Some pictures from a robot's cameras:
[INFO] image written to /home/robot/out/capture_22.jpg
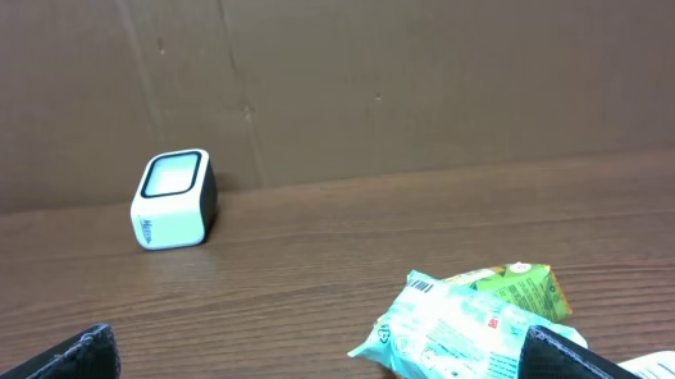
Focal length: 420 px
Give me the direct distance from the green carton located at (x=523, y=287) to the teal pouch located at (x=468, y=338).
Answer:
approximately 0.072 m
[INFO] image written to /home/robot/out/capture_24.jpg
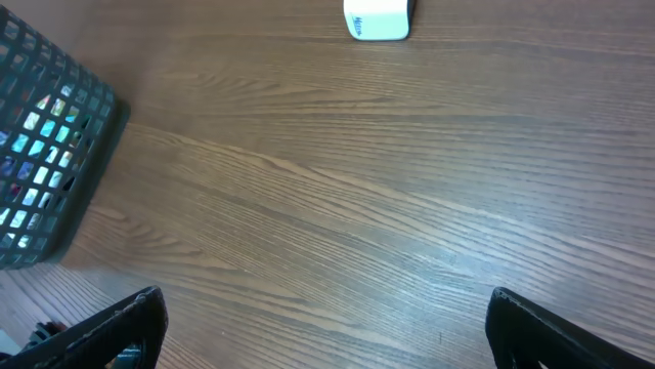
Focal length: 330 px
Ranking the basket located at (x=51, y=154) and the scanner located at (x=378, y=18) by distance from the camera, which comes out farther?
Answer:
the basket
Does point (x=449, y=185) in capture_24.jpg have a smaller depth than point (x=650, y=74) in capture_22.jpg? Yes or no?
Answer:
yes
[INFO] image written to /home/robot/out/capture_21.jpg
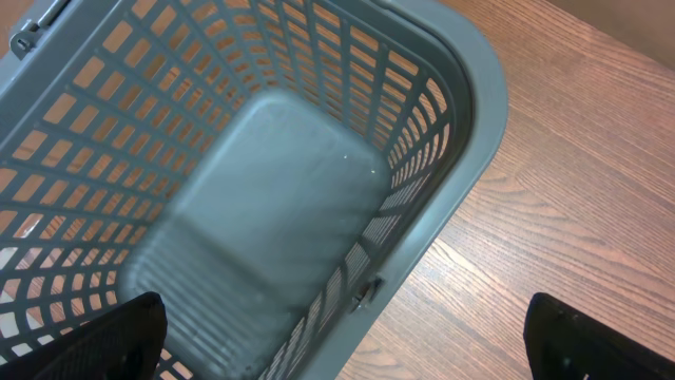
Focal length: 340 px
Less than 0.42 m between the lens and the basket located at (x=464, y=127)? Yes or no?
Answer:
yes
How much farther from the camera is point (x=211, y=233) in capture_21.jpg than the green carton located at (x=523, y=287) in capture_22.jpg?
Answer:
0.164 m
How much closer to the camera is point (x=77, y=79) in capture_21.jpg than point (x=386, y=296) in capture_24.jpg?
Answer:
0.105 m
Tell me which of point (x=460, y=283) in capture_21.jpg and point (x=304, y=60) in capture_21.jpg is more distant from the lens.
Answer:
point (x=460, y=283) in capture_21.jpg
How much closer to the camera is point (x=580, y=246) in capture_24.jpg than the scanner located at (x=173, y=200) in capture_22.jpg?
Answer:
0.178 m
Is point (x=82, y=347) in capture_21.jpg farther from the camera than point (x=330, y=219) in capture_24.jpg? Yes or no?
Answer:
no
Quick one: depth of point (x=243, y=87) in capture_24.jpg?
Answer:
approximately 0.565 m
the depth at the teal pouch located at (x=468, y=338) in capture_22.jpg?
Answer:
approximately 0.251 m
